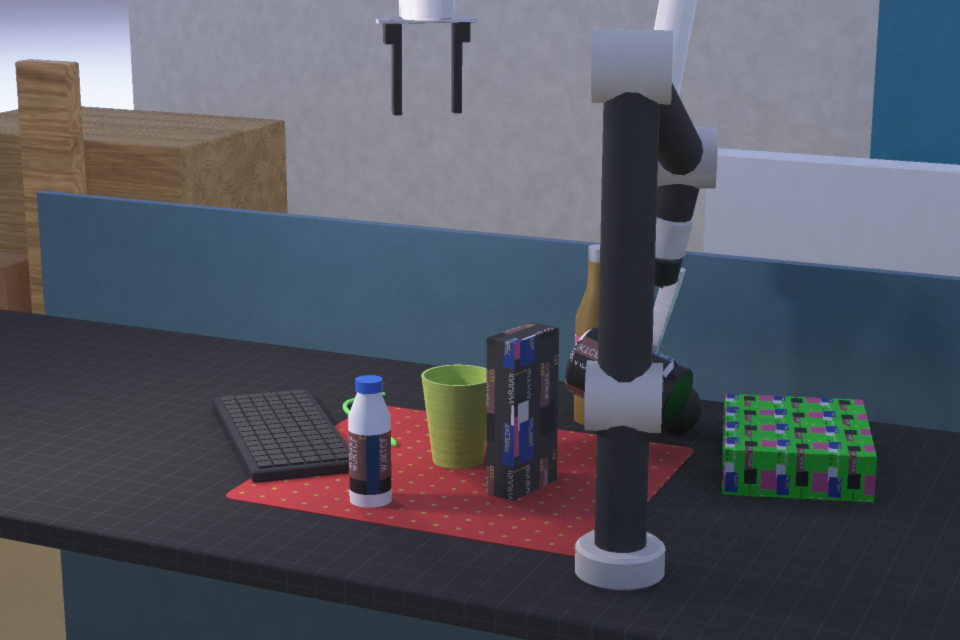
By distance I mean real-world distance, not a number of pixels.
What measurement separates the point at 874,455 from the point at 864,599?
11.05 inches

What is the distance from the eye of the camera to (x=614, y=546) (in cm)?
171.4

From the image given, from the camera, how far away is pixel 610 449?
66.50 inches

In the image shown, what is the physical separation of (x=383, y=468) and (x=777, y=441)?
1.504 ft

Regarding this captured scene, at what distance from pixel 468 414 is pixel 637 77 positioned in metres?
0.57

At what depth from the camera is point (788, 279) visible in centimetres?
242.2

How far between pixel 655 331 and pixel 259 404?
53.0 centimetres

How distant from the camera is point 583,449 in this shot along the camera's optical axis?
2.12 m

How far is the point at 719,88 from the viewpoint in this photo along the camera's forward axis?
220.02 inches

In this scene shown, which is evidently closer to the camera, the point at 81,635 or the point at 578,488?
the point at 578,488

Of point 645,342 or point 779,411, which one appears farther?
point 779,411

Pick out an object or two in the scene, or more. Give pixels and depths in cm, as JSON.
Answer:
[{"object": "bottle", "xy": [369, 445], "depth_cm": 190.5}, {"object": "cup", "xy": [456, 414], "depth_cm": 202.1}]

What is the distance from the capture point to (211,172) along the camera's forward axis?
14.244 feet

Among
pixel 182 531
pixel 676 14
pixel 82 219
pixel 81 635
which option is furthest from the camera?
pixel 81 635

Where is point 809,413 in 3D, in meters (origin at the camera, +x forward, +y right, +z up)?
(2.081, 0.402, -0.114)

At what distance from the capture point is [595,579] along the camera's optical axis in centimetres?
171.0

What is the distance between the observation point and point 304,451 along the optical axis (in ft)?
6.75

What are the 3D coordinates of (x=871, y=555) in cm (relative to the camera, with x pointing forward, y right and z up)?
(179.8, 41.2, -24.8)
